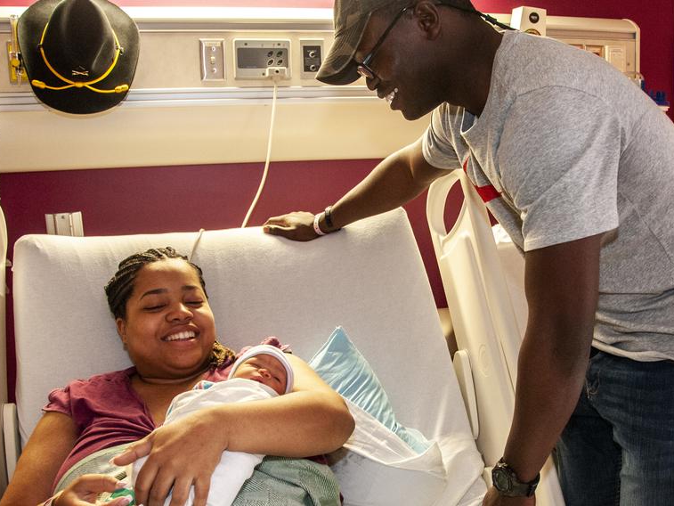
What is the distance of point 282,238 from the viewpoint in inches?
87.3

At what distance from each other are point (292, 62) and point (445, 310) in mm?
995

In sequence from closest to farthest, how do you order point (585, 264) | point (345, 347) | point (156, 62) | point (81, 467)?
point (585, 264), point (81, 467), point (345, 347), point (156, 62)

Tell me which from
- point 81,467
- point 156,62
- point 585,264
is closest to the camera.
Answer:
point 585,264

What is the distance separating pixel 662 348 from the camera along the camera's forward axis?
1361mm

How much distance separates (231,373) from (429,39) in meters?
0.83

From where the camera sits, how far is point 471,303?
206 centimetres

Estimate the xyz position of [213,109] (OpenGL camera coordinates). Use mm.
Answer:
(-399, 464, -2444)

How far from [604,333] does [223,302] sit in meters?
1.03

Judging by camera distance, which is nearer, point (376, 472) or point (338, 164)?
point (376, 472)

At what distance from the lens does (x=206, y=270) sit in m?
2.10

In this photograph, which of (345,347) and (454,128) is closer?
(454,128)

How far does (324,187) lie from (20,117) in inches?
40.2

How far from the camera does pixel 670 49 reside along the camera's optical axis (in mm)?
3092

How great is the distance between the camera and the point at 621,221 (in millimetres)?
1297

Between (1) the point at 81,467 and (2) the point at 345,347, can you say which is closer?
(1) the point at 81,467

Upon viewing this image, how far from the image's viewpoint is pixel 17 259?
6.49 ft

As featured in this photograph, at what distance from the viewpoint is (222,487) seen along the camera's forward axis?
1368 mm

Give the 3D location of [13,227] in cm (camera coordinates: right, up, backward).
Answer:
(-104, 8, -244)

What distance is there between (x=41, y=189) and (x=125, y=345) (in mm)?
795

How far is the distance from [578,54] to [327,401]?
84 centimetres

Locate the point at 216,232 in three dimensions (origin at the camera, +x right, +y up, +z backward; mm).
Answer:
(-349, 58, -2195)

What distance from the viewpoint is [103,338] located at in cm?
196
